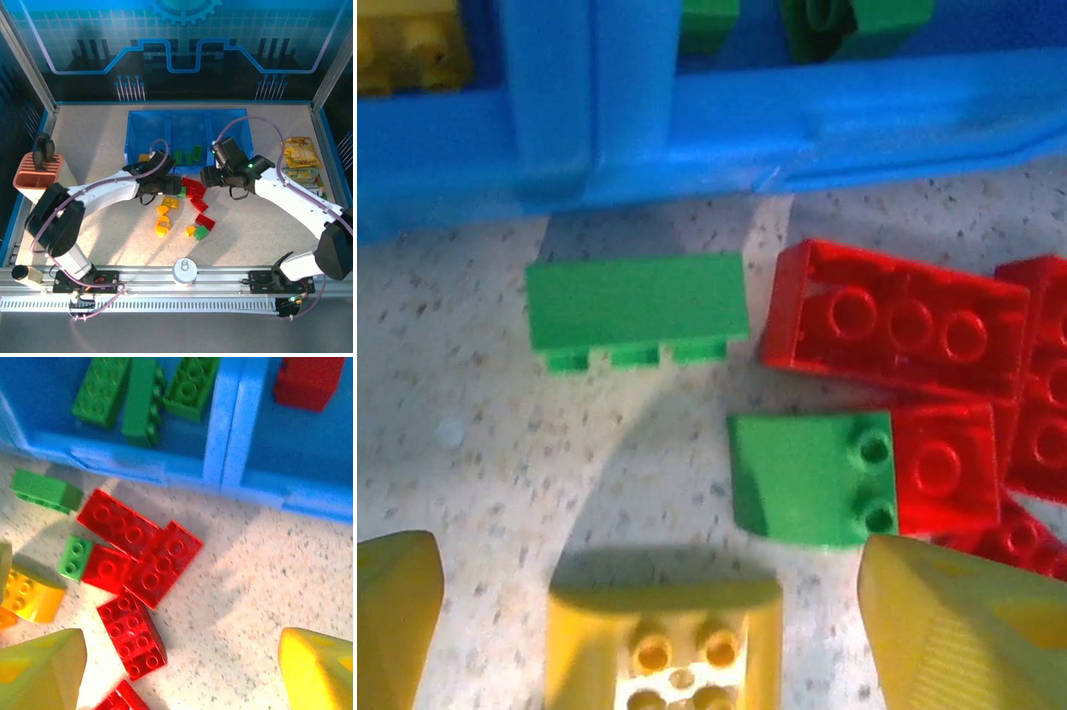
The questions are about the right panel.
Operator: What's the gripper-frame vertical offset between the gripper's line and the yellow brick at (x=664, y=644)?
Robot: Approximately 1.8 inches down.
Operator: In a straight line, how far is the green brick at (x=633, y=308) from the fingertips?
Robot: roughly 2.1 inches
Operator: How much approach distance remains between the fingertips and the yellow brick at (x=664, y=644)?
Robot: Estimated 0.8 inches.
